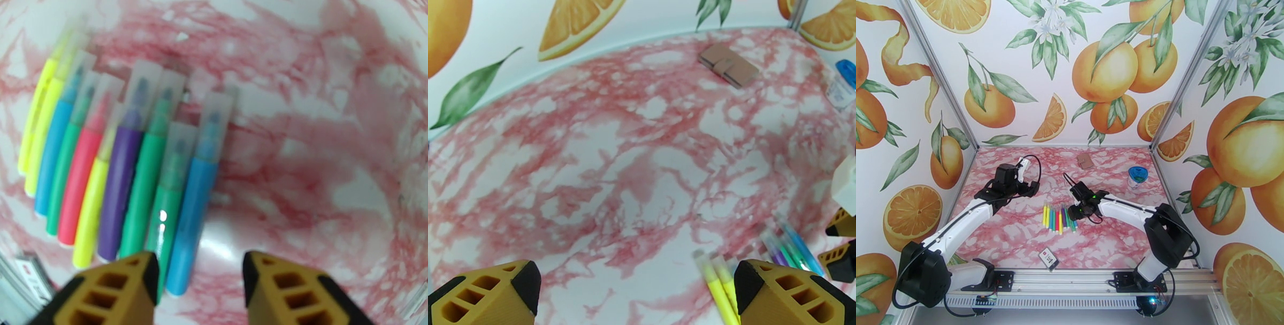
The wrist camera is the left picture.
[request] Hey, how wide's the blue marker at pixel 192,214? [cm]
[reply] 1.4 cm.
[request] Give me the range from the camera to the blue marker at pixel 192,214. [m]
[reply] 0.120 m.
